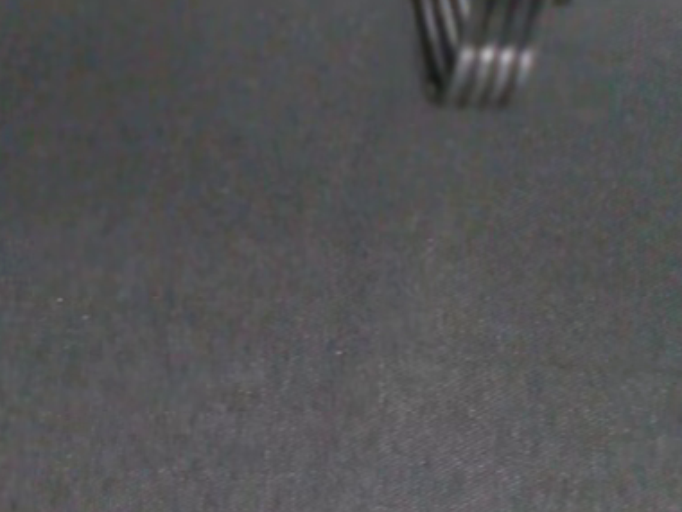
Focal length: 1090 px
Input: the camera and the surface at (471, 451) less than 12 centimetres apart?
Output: No
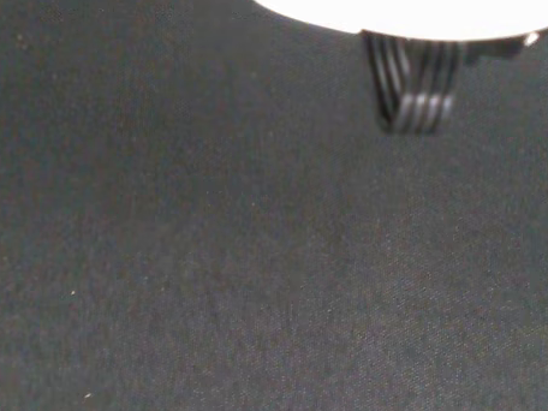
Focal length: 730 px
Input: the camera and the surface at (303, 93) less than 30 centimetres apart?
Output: Yes
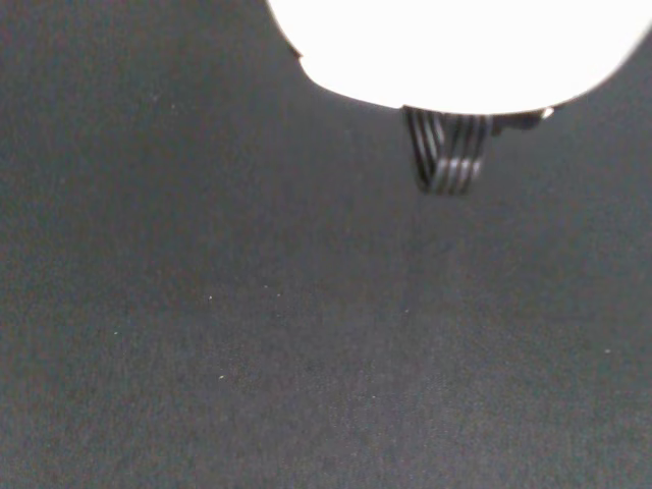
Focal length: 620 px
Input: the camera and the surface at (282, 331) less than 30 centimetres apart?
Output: Yes
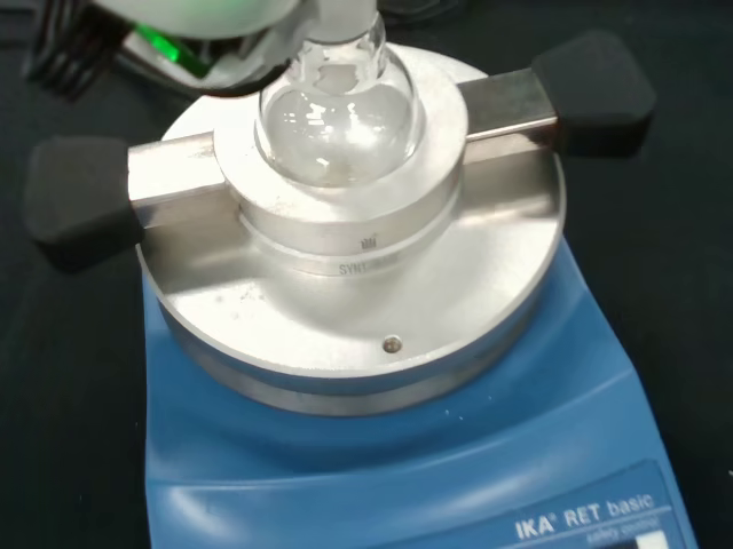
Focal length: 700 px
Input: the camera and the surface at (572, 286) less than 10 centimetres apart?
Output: No
